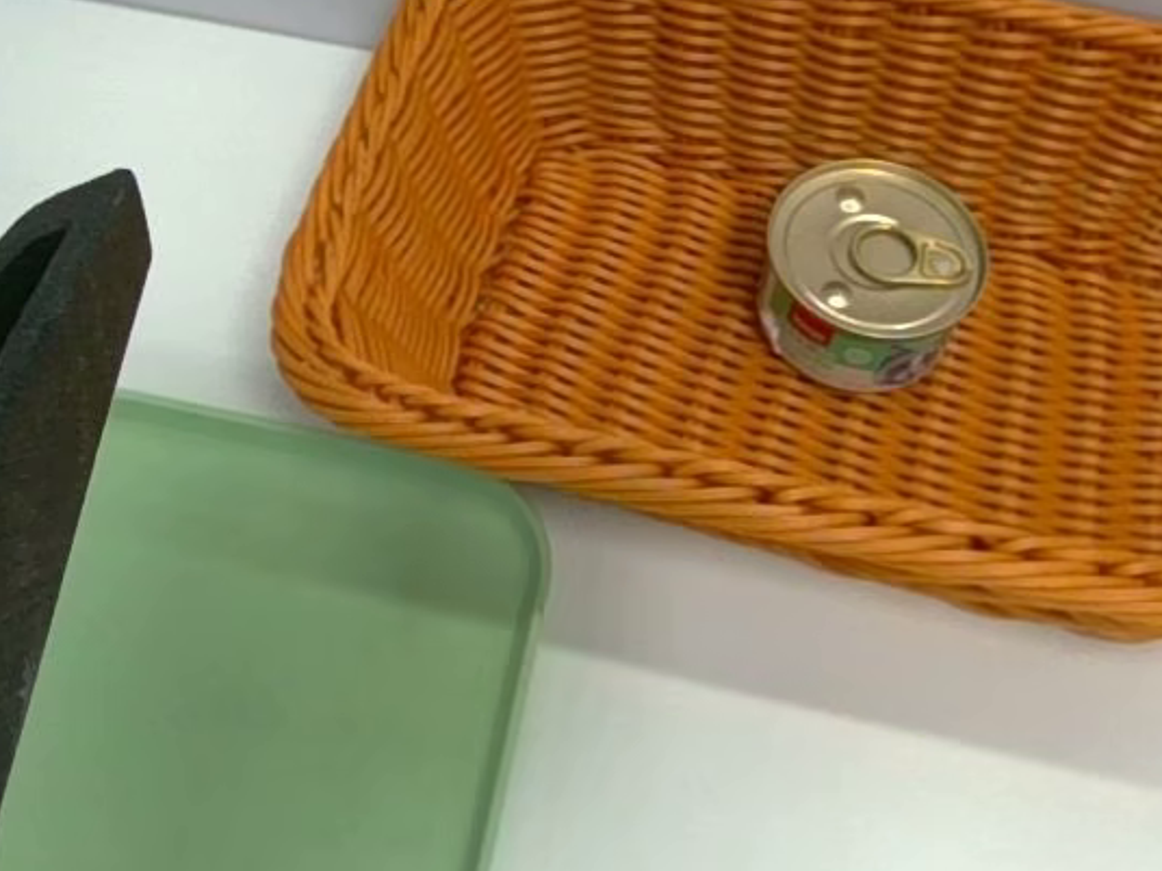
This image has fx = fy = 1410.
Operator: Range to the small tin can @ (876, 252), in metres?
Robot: 0.430
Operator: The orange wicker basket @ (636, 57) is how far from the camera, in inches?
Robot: 18.5
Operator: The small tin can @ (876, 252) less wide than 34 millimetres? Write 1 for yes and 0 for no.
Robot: 0
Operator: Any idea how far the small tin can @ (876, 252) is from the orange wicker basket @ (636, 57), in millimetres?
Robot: 105
